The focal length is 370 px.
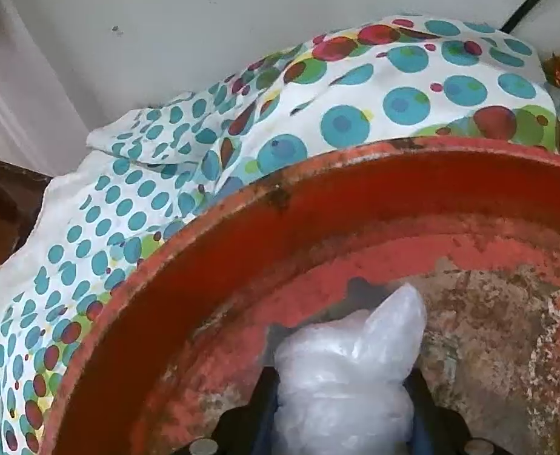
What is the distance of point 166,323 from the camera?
137 millimetres

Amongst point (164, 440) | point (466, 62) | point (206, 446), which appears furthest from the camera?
point (466, 62)

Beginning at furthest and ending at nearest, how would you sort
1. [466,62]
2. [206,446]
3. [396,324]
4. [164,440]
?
[466,62] > [164,440] > [396,324] > [206,446]

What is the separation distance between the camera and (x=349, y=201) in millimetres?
146

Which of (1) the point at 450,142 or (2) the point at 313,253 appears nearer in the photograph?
(1) the point at 450,142

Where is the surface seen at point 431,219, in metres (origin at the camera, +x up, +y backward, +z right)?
(0.005, -0.154, 0.066)

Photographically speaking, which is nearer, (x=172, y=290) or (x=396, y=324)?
(x=396, y=324)

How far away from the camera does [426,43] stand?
196mm

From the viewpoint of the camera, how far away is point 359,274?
151mm

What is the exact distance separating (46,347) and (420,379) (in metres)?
0.318

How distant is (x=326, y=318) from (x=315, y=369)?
0.053 m

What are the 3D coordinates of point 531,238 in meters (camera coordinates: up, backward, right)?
(-0.002, -0.142, 0.114)

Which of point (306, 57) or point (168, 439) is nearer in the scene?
point (168, 439)

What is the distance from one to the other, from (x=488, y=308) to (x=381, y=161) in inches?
2.92

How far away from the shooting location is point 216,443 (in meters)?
0.075

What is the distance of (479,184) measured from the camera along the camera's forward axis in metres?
0.140

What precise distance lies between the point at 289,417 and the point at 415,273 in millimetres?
87

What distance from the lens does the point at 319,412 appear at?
3.20 inches

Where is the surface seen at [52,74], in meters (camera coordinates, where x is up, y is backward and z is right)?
(0.298, -0.567, -0.438)

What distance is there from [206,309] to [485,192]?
128mm

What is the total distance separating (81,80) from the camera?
1.787 feet

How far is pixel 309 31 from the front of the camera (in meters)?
0.311

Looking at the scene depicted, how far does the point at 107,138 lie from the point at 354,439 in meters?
0.520
